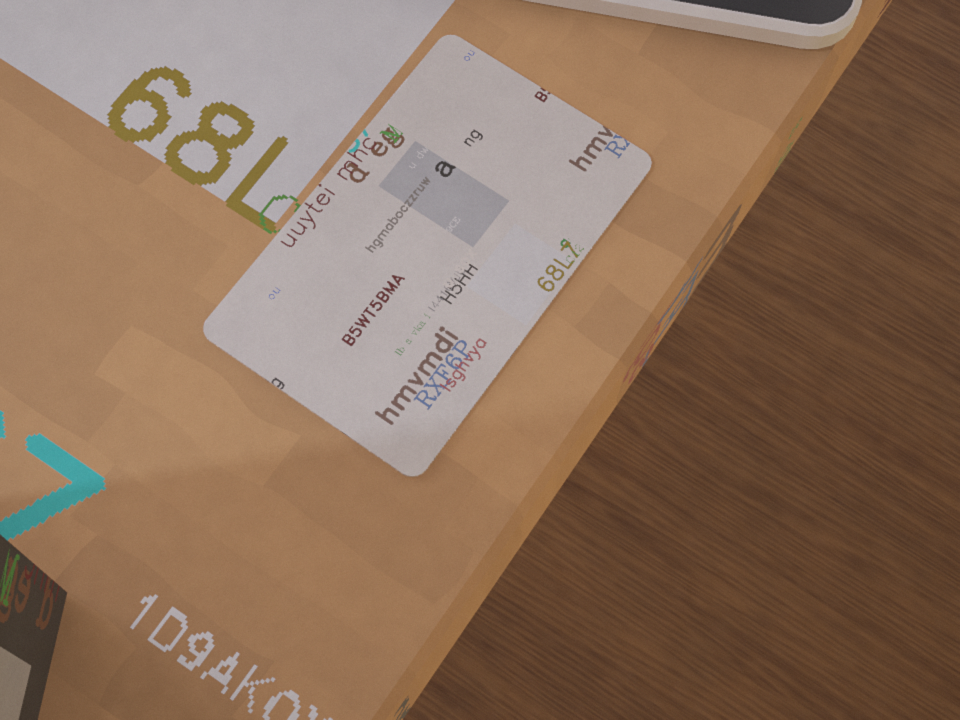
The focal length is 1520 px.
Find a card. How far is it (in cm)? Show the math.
Position in the image: (428, 253)
Edges: (306, 407), (544, 89)
Size in pixels = √((544 - 306)² + (407 - 89)²) = 397 px
Real size ≈ 8.6 cm
Depth = focal length × real size / size in pixels = 1520 × 8.6 / 397 = 32.9 cm
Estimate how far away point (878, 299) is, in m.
1.052
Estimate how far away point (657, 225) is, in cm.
31.3
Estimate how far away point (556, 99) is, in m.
0.322
